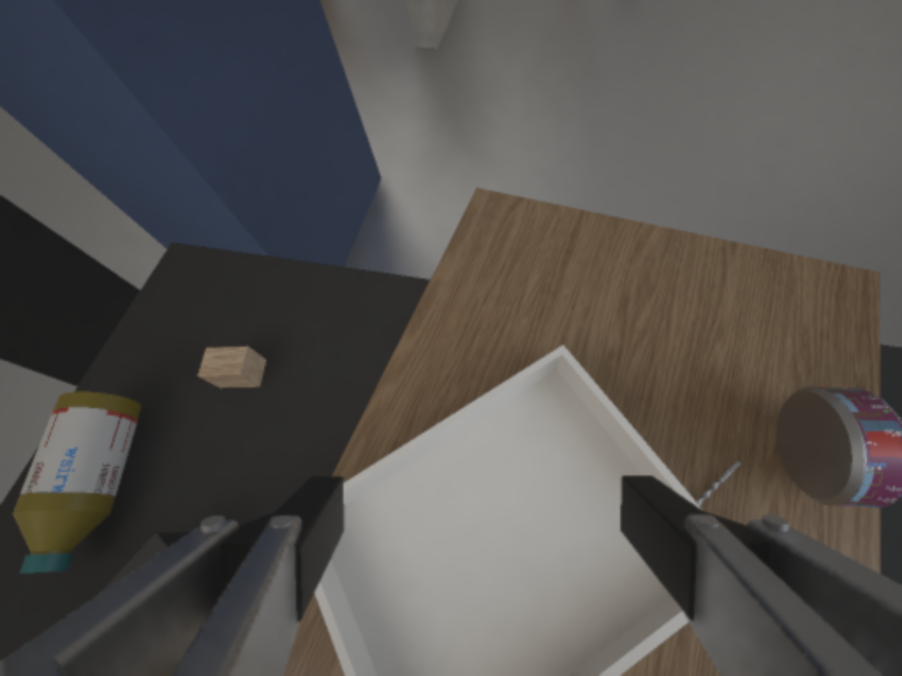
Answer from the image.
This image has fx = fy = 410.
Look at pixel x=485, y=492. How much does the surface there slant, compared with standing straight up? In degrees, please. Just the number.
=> 90
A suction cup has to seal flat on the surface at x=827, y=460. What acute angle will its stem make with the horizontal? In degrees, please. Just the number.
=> 0
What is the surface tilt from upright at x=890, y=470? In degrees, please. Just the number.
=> 56
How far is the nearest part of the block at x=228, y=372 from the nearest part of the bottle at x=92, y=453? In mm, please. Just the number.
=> 70
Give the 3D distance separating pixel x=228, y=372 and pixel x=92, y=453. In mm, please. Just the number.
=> 128
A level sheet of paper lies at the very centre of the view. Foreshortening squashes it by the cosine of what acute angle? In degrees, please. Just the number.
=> 27
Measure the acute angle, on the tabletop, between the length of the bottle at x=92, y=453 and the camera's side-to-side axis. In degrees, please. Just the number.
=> 87
